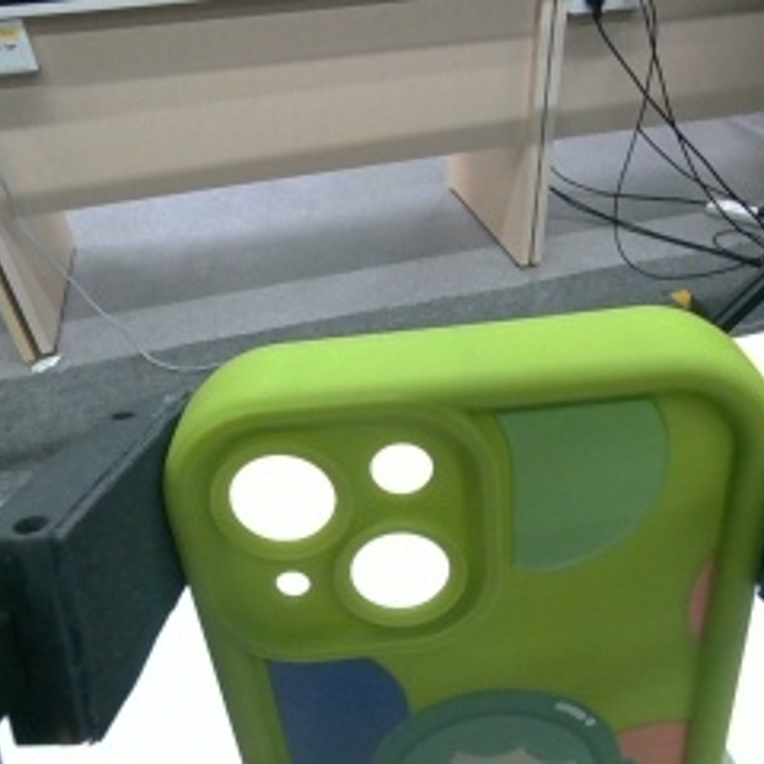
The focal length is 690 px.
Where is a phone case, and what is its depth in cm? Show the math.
Location: (469, 498)
Edge pixels: (176, 536), (762, 536)
Apparent span = 762 − 176 = 586 px
True span ≈ 6.8 cm
Distance from the camera = focal length × true span / apparent span = 690 × 6.8 / 586 = 8.0 cm
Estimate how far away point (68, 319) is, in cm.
171.7
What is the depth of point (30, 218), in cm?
152.7
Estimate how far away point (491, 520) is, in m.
0.08
